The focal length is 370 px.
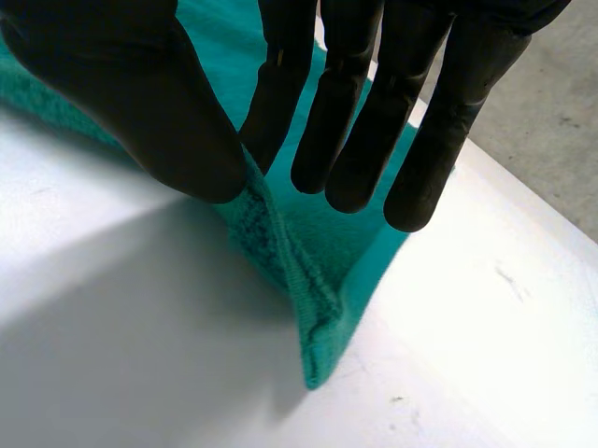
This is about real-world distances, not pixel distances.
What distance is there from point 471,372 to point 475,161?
1.331ft

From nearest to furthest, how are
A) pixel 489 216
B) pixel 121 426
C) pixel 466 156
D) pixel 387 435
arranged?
pixel 121 426
pixel 387 435
pixel 489 216
pixel 466 156

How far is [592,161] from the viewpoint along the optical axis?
22.11 inches

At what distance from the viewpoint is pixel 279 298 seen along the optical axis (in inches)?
6.52

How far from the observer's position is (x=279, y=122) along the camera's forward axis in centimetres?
14.4

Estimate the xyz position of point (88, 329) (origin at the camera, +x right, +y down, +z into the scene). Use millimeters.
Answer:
(-66, 34, 116)

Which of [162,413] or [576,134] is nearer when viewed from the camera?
[162,413]

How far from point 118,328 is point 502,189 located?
1.698 ft

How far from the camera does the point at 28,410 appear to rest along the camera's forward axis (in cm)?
9.5

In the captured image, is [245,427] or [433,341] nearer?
[245,427]

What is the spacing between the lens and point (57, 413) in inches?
3.85

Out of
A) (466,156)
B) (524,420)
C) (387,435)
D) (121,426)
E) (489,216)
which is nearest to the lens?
(121,426)

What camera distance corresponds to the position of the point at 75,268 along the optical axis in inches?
5.01

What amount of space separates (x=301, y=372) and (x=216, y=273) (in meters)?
0.054

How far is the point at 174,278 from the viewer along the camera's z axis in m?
0.145

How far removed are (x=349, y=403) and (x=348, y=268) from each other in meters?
0.072

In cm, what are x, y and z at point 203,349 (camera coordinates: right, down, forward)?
(-3.3, 4.6, 13.1)

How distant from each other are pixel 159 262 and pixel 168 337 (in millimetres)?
32

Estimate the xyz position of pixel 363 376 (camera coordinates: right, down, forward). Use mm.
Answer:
(29, 68, 160)

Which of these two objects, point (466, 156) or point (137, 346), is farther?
point (466, 156)

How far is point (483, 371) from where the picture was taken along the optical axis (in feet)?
0.674

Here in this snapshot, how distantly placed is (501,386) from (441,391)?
0.052m

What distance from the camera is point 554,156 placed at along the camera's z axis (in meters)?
0.583
